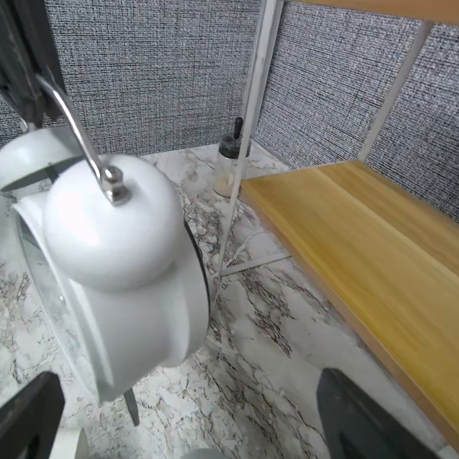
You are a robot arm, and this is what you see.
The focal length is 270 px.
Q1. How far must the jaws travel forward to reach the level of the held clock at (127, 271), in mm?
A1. ~10 mm

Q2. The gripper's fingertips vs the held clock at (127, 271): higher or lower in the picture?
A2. Lower

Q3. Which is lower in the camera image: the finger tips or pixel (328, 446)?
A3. Pixel (328, 446)

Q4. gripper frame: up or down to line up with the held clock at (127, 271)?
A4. Up

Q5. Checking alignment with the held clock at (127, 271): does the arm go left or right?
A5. Left

